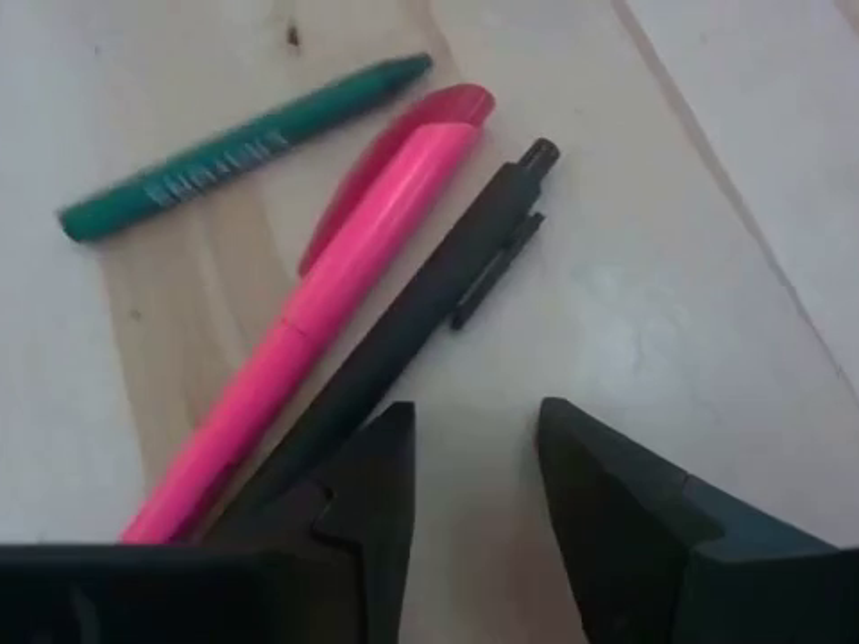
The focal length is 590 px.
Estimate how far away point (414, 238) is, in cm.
12.3
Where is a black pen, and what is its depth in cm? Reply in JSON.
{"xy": [425, 296], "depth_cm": 11.3}
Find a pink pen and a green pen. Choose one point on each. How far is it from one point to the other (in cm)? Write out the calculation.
Pink pen: at (319, 305), depth: about 11.2 cm
Green pen: at (237, 147), depth: about 12.6 cm
Offset in the image plane: about 4.0 cm
Depth offset = 12.6 - 11.2 = 1.4 cm
Total distance = sqrt(offset in the image plane^2 + depth offset^2) = sqrt(4.0^2 + 1.4^2) = 4.2 cm
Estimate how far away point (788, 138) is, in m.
0.12
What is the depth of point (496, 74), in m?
0.13
